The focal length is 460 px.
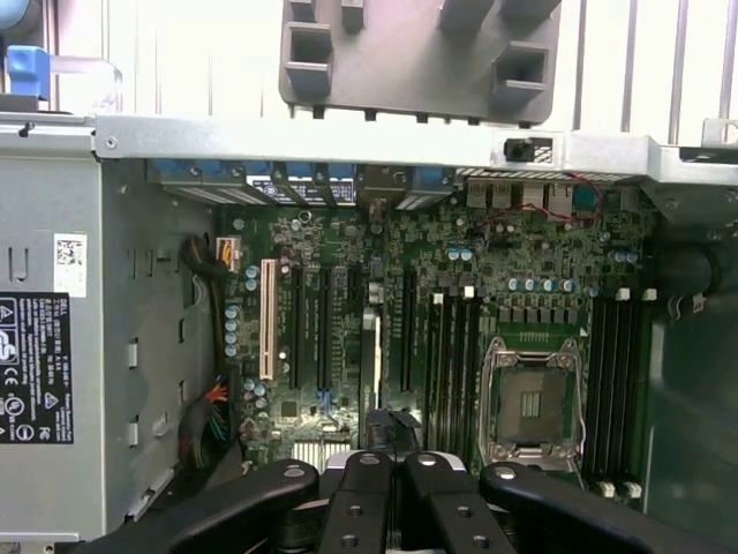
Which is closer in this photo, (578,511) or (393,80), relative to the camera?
(578,511)

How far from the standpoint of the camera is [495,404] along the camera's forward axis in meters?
0.342

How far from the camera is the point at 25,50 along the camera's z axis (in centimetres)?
18.3

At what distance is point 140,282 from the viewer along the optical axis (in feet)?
0.722

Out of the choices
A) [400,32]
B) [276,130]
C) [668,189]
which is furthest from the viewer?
[400,32]

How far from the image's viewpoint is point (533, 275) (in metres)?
0.337

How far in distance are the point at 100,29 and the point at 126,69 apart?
0.112ft

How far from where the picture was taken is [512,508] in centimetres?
9.4

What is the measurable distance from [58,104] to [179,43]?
0.105 m

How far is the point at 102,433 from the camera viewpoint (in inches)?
7.51

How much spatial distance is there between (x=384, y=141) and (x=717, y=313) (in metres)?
0.248

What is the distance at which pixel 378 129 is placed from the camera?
0.180 metres

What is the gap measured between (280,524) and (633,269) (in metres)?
0.335

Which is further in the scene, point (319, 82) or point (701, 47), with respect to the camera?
point (701, 47)

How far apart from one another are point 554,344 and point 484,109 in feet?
0.611

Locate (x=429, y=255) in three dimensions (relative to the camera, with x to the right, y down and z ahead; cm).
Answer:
(4.5, -2.0, 33.5)

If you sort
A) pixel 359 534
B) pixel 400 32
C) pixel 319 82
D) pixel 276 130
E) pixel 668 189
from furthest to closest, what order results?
pixel 400 32
pixel 319 82
pixel 668 189
pixel 276 130
pixel 359 534

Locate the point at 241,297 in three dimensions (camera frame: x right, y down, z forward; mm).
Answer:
(-92, 11, 331)

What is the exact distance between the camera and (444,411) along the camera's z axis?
0.341m

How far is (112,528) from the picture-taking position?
19.9 centimetres

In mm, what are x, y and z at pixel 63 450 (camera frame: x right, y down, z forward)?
(-129, 71, 190)

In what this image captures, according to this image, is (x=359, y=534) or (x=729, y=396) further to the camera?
(x=729, y=396)

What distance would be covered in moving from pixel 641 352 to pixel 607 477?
0.098m
